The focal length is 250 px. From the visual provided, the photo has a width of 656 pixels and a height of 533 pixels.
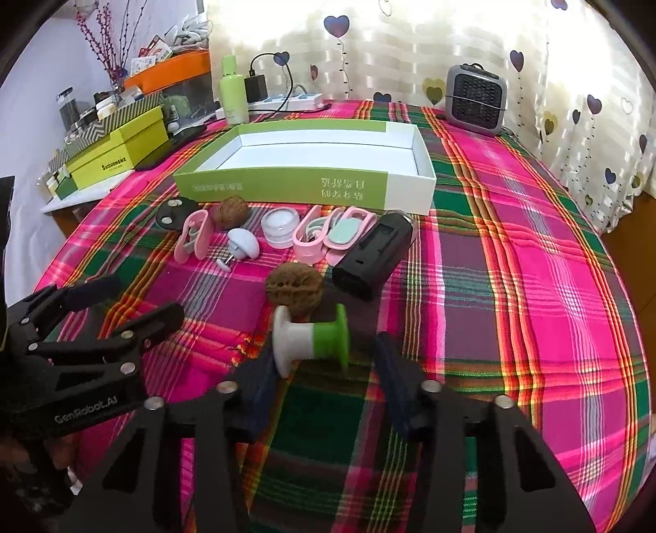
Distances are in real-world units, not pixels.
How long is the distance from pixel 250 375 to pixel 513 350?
5.53 inches

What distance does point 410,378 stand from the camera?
8.3 cm

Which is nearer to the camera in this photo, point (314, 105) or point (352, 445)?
point (352, 445)

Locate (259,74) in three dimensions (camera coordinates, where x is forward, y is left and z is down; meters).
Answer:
(0.515, 0.184, -0.554)

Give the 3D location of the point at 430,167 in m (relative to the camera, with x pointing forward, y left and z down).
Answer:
(0.179, -0.085, -0.087)

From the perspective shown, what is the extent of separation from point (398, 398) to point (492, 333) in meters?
0.086

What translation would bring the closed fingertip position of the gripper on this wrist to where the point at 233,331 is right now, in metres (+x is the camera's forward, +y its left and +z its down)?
(0.006, 0.054, -0.004)

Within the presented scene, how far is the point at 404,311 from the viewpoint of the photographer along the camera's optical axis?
5.40 inches

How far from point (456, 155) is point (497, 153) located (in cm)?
10.6

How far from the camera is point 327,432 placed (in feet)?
0.322

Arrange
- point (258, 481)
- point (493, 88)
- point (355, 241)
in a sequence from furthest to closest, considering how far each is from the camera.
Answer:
1. point (493, 88)
2. point (355, 241)
3. point (258, 481)

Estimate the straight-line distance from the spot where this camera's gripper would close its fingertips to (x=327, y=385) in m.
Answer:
0.023

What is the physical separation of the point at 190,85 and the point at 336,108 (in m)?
0.407

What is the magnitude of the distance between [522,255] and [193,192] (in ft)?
0.992

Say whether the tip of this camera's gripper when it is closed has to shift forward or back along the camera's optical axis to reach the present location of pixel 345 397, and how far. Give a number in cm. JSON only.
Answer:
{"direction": "back", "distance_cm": 2.0}

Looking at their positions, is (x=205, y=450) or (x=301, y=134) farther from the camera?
(x=301, y=134)

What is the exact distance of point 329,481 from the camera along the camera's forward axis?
83 millimetres

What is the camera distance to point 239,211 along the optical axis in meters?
0.184

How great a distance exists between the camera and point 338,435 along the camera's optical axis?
0.097m

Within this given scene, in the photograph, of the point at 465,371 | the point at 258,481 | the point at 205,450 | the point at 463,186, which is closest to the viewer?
the point at 205,450

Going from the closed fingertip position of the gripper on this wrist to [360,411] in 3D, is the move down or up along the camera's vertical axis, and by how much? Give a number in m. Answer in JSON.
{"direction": "down", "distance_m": 0.026}

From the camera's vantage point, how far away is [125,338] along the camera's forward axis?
0.089m

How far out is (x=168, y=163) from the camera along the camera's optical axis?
0.326 meters

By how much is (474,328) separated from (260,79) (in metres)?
0.609

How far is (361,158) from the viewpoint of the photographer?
260mm

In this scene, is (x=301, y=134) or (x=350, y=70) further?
(x=350, y=70)

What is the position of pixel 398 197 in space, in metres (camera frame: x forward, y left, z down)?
(0.184, -0.056, -0.060)
